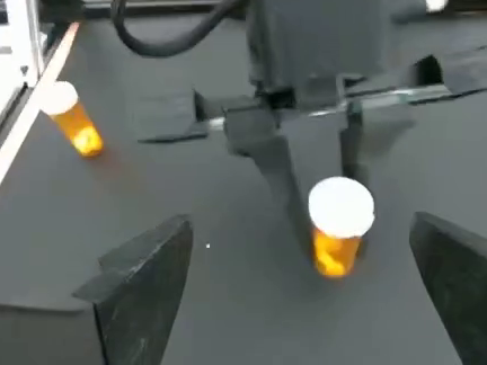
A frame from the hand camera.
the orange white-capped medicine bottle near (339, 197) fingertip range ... 2.1 inches
